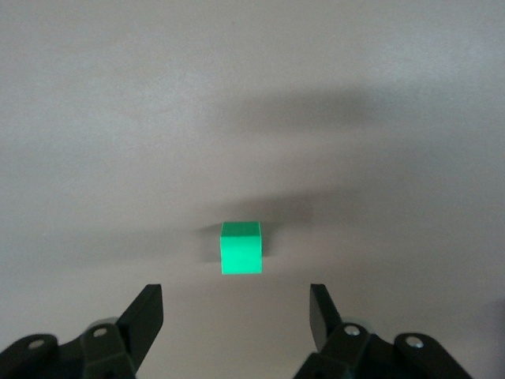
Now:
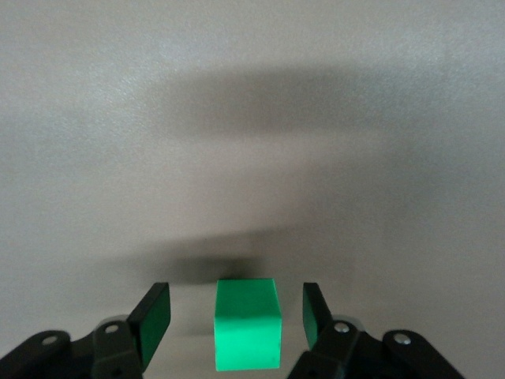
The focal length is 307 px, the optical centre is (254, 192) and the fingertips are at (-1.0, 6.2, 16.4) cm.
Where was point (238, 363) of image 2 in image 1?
[236, 269]
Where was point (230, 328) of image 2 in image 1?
[230, 243]
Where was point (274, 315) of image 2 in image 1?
[256, 235]
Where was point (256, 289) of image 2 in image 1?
[247, 225]
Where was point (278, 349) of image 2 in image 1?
[260, 259]
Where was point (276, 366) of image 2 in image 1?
[259, 271]
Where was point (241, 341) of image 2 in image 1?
[236, 254]
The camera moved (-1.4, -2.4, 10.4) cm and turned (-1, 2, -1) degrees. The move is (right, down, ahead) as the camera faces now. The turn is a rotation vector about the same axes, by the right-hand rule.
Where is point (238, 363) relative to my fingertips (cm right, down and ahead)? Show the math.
Same point in image 1: (236, 269)
Lens distortion: small
Corrected for the turn = (236, 269) rotated by (1, -2, 1) degrees = (224, 263)
Shift in y = 263 - 363 = -100 px
Pixels from centre = 263 - 192 = 71 px
Depth = (focal length * move down - pixels from centre * move ahead) / shift = (307 * (-2.4) - 71 * 10.4) / (-100) = (-736.8 - 738.4) / (-100) = -1475.2 / (-100) = 14.8 cm
Right of the camera = (x - centre x) * depth / focal length = (238 - 254) * 14.8 / 307 = -0.8 cm
Down from the camera = (y - centre y) * depth / focal length = (363 - 192) * 14.8 / 307 = 8.2 cm
Offset = (right, down, depth) - fingertips = (-0.8, 8.2, 14.8) - (-1.0, 6.2, 16.4) = (0.2, 2.0, -1.6) cm
Between the fingers? no
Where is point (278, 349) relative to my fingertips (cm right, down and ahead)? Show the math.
Same point in image 1: (260, 259)
Lens distortion: small
Corrected for the turn = (260, 259) rotated by (1, -2, 1) degrees = (248, 253)
Shift in y = 253 - 349 = -96 px
Pixels from centre = 253 - 192 = 61 px
Depth = (focal length * move down - pixels from centre * move ahead) / shift = (307 * (-2.4) - 61 * 10.4) / (-96) = (-736.8 - 634.4) / (-96) = -1371.2 / (-96) = 14.3 cm
Right of the camera = (x - centre x) * depth / focal length = (278 - 254) * 14.3 / 307 = 1.1 cm
Down from the camera = (y - centre y) * depth / focal length = (349 - 192) * 14.3 / 307 = 7.3 cm
Offset = (right, down, depth) - fingertips = (1.1, 7.3, 14.3) - (-1.0, 6.2, 16.4) = (2.1, 1.1, -2.1) cm
Between the fingers? maybe
